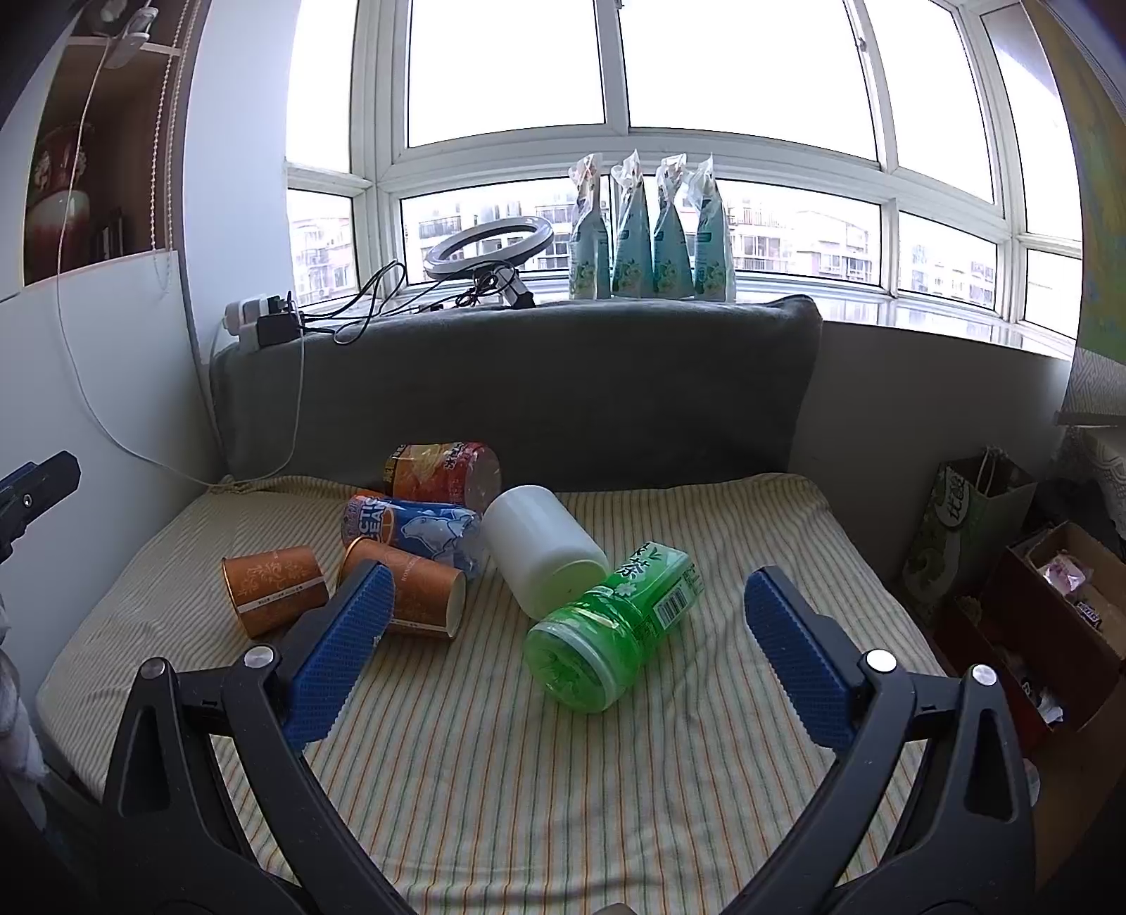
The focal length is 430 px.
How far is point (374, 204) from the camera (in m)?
1.023
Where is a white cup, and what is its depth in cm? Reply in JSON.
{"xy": [549, 560], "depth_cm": 27.1}
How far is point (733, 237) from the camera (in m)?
1.073
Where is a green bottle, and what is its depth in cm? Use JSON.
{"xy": [588, 650], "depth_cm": 20.4}
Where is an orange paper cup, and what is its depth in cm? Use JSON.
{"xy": [271, 589], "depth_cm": 26.4}
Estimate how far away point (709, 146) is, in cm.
92.9
